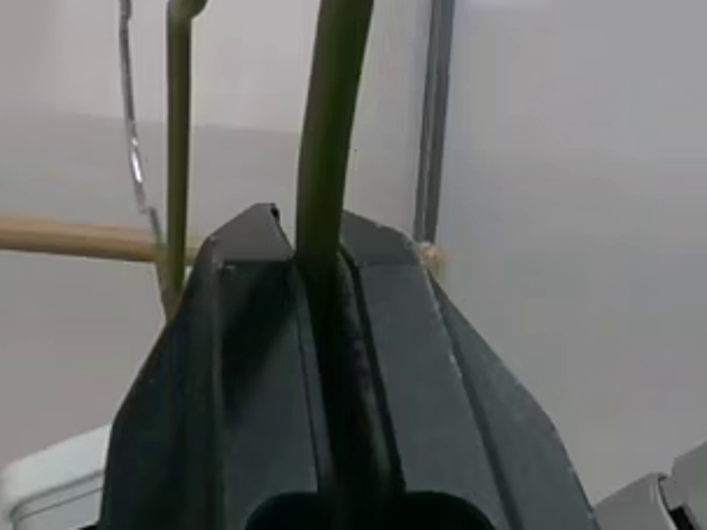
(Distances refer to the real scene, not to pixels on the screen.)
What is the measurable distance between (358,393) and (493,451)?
1.0 cm

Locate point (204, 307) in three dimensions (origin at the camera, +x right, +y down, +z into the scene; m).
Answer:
(-0.012, 0.003, 0.075)

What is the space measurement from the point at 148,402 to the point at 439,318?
0.024 metres

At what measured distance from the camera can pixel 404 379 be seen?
71 mm

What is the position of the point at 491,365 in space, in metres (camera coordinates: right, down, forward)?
(0.011, 0.008, 0.076)

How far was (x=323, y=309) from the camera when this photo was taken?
0.080 metres

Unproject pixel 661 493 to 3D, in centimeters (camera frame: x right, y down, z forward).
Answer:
(11.8, 8.8, 38.7)

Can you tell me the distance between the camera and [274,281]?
0.077m

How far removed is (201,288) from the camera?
0.253 ft

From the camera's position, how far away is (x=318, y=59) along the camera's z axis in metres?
0.076

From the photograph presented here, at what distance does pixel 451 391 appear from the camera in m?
0.072

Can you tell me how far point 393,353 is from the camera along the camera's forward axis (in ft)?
0.238

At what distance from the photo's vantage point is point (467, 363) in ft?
0.247

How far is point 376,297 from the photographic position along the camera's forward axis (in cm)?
7.7

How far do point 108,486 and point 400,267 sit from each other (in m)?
0.031
